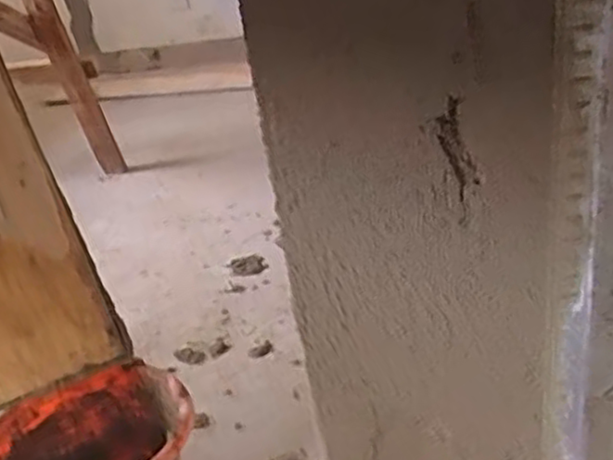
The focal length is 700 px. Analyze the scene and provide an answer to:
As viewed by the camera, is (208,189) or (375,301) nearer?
(375,301)

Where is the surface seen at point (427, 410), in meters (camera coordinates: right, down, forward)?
(0.093, 0.138, 0.522)

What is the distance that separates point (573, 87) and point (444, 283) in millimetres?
151

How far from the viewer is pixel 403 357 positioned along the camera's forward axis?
19.60 inches

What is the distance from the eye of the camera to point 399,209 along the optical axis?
1.454 ft

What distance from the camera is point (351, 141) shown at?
423mm

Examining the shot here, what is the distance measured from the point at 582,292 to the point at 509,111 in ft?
0.504

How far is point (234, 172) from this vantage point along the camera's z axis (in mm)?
1785

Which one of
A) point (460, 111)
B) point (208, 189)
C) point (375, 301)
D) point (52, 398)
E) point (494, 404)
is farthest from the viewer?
point (208, 189)

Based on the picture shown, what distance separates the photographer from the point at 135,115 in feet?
6.695

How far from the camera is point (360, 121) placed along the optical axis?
0.416 metres

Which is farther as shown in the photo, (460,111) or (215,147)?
(215,147)

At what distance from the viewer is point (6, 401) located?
66.4 centimetres

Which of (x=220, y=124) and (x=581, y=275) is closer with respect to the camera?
(x=581, y=275)

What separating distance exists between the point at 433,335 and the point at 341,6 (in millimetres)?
234

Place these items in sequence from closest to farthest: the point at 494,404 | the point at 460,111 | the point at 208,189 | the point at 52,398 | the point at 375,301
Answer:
the point at 460,111 < the point at 375,301 < the point at 494,404 < the point at 52,398 < the point at 208,189

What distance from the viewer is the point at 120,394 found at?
950 millimetres

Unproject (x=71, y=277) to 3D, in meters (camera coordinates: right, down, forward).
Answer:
(-0.211, 0.044, 0.661)

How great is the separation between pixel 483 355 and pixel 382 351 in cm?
7.6

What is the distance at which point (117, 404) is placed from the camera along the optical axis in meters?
0.965

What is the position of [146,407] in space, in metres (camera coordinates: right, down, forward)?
(-0.209, 0.236, 0.948)

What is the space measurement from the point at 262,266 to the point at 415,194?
100.3cm

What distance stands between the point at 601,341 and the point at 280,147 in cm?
31.1
